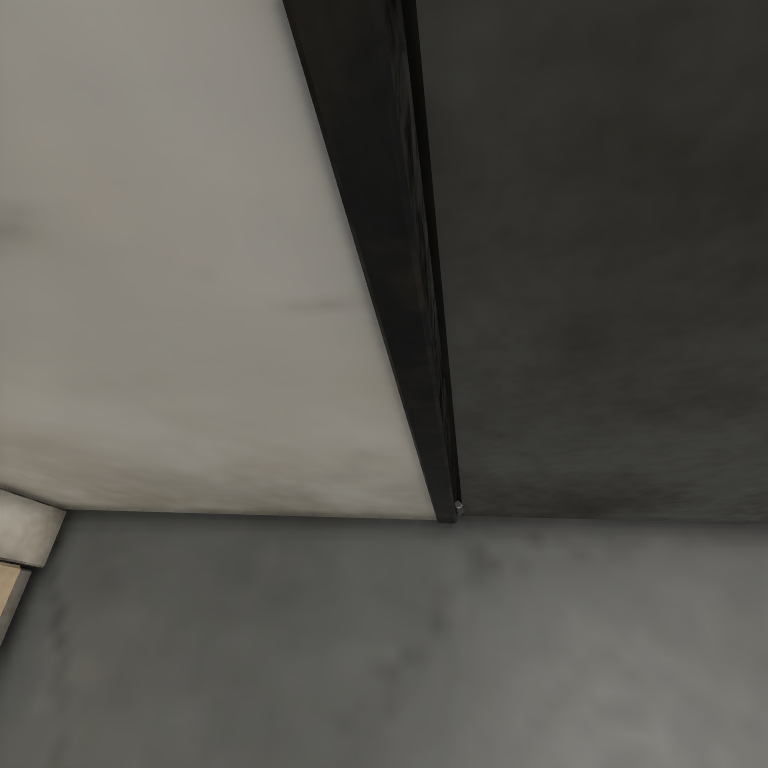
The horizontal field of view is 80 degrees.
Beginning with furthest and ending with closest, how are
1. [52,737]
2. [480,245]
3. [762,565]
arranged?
[52,737] → [762,565] → [480,245]

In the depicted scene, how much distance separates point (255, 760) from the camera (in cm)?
59.3

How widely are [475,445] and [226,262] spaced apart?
29.4 cm

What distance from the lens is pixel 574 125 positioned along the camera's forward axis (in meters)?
0.170

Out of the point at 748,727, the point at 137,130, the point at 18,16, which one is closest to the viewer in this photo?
the point at 18,16

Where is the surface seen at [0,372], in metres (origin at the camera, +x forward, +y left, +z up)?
(0.373, 0.315, 0.009)

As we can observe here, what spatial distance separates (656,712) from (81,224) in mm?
750

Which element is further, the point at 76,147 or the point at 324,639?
the point at 324,639

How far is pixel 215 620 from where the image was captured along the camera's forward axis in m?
0.689

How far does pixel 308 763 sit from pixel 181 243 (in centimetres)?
65.9

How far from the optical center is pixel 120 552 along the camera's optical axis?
770mm

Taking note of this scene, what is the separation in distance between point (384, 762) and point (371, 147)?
0.690 metres

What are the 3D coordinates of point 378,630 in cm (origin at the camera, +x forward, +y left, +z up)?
(64.4, 0.8, -35.0)

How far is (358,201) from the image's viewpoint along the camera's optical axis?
0.197 m

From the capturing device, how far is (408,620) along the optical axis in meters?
0.644

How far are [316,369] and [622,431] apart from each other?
0.269m

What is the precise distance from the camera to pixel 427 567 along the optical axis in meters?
0.675

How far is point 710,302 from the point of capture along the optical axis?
0.813 feet

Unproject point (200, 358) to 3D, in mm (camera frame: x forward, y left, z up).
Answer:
(331, 134, 19)

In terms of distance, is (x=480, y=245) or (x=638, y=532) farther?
(x=638, y=532)

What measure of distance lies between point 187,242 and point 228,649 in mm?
646

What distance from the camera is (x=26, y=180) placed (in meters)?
0.206
